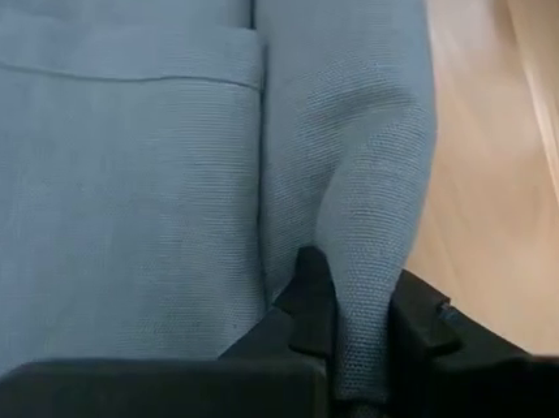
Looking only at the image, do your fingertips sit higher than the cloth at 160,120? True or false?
false

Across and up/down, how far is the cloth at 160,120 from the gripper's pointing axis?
left: 46 mm; up: 40 mm

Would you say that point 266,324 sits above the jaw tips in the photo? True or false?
false

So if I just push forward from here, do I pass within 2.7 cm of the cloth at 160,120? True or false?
false

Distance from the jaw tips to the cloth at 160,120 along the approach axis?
6 mm

